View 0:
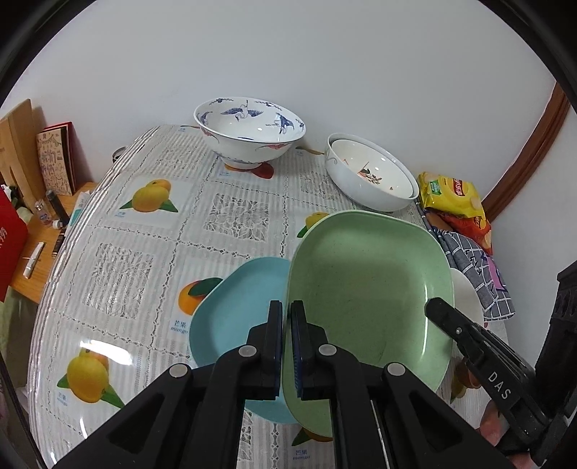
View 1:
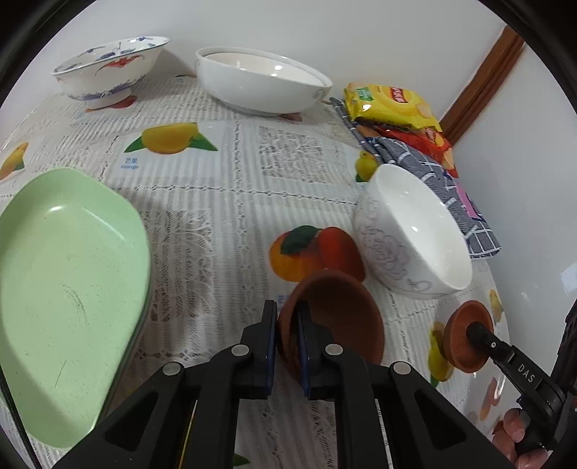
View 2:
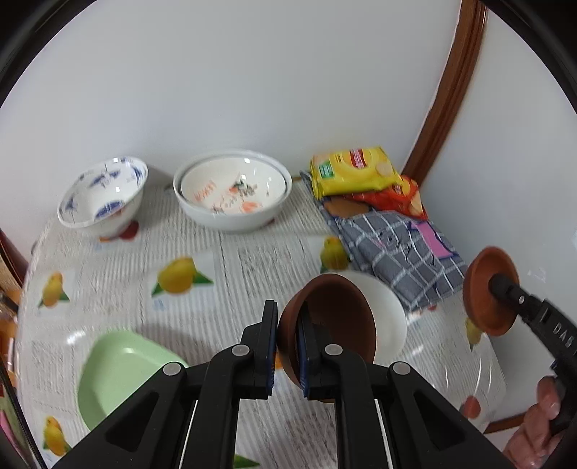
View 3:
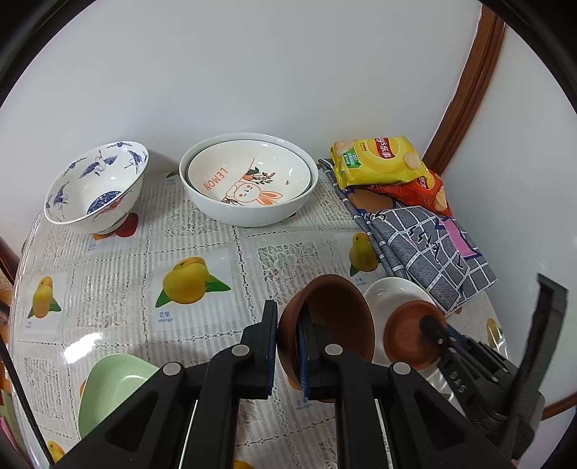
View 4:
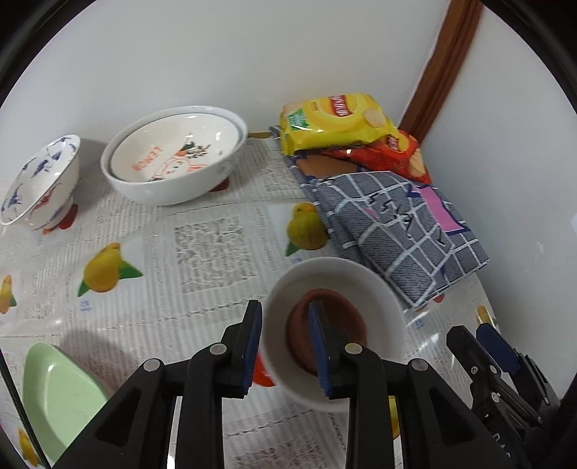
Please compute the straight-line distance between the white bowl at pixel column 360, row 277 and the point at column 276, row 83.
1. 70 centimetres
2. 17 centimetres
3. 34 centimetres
3
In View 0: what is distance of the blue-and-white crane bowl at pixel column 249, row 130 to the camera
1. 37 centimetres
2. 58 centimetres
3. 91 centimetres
1
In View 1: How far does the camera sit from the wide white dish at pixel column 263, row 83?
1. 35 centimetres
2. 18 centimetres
2
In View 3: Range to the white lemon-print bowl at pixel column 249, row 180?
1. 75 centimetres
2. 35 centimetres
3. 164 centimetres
2
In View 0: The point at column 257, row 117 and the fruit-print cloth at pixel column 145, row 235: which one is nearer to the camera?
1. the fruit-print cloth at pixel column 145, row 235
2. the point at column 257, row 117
1
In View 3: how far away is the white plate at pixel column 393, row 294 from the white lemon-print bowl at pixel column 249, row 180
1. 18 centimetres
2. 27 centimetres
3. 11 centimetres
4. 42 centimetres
2
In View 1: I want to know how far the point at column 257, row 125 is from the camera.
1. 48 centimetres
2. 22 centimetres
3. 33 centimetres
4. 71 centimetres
2
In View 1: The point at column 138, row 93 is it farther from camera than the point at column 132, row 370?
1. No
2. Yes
2
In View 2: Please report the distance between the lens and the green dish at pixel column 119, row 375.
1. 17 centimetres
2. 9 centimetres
1
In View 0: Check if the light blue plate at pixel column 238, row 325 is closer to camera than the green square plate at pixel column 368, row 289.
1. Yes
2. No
2
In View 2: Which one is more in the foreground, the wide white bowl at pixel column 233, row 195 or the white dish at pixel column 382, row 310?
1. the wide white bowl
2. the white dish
2
